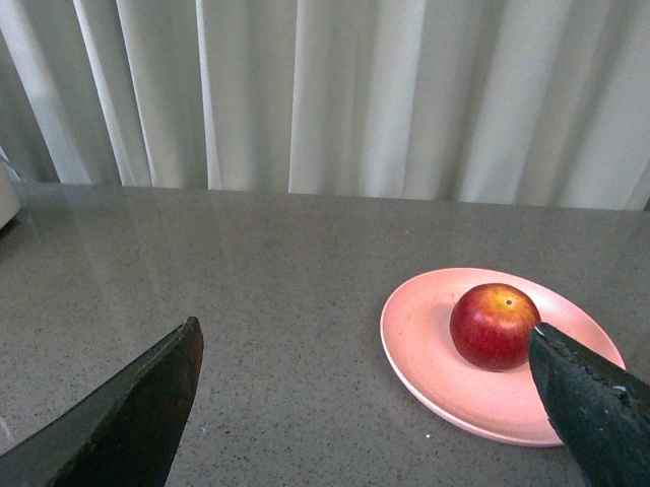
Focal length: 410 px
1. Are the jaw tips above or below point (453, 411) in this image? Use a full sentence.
The jaw tips appear above point (453, 411) in the image.
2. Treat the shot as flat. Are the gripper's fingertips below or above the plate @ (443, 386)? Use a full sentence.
The gripper's fingertips appear above the plate @ (443, 386) in the shot.
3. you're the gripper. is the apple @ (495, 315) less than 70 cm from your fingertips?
yes
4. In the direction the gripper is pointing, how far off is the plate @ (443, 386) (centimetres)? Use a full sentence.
Looking down the gripper's axis, the fingertips are behind the plate @ (443, 386) by 18.1 cm.
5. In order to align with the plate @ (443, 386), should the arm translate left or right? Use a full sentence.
Compared with the jaws, the plate @ (443, 386) is off to the right.
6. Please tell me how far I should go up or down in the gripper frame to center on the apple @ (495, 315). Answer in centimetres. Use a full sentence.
The TCP, moving up or down in the end effector's frame to center on the apple @ (495, 315), needs to go 15.9 cm down.
